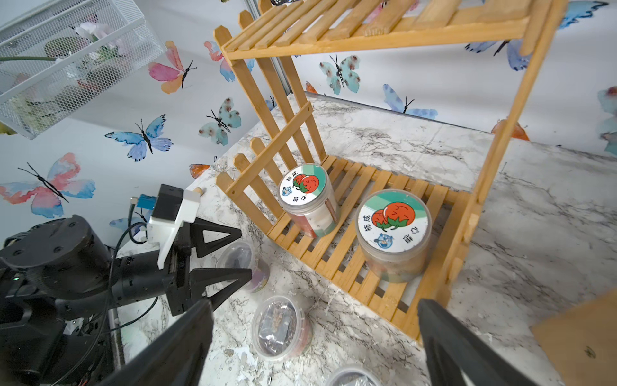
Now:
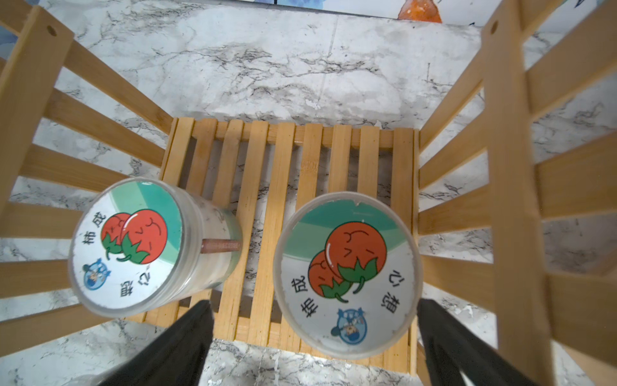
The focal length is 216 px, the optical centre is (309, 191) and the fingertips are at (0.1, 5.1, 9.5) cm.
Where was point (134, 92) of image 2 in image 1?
[319, 137]
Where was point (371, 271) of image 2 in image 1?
[403, 224]
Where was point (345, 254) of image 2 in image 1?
[392, 213]
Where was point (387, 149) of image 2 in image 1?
[451, 203]
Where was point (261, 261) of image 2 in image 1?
[344, 235]
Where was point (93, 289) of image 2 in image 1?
[284, 195]
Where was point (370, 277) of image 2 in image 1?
[401, 226]
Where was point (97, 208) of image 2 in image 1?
[295, 170]
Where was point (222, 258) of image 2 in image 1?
[329, 217]
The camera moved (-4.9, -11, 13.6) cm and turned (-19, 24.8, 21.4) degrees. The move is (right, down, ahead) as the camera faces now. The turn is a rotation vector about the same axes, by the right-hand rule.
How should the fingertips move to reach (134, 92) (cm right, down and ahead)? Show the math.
Match in image 1: (319, 137)
Lens distortion: small
Corrected for the turn = (319, 137) rotated by (19, -24.8, -21.4) degrees = (172, 60)
Parallax in x = 172 - 134 = 38 px
Pixels from centre = 172 - 309 = -137 px
Depth = (focal length * move right - pixels from centre * move ahead) / parallax = (216 * (-4.9) - (-137) * 13.6) / 38 = (-1058.4 - (-1863.2)) / 38 = 804.8 / 38 = 21.2 cm
Right of the camera ~ -17.3 cm
Down from the camera ~ -9.0 cm
Offset = (right, down, depth) - fingertips = (-17.3, -9.0, 21.2) - (0.1, 5.1, 9.5) = (-17.4, -14.1, 11.7) cm
Would the fingertips close on that exact spot? no
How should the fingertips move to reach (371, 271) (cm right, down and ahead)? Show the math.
Match in image 1: (403, 224)
Lens distortion: small
Corrected for the turn = (403, 224) rotated by (19, -24.8, -21.4) degrees = (298, 135)
Parallax in y = 135 - 271 = -136 px
Pixels from centre = 135 - 191 = -56 px
Depth = (focal length * move down - pixels from centre * move ahead) / parallax = (216 * (-11) - (-56) * 13.6) / (-136) = (-2376 - (-761.6)) / (-136) = -1614.4 / (-136) = 11.9 cm
Right of the camera ~ 3.4 cm
Down from the camera ~ 4.1 cm
Offset = (right, down, depth) - fingertips = (3.4, 4.1, 11.9) - (0.1, 5.1, 9.5) = (3.3, -1.0, 2.4) cm
Would the fingertips close on that exact spot? no
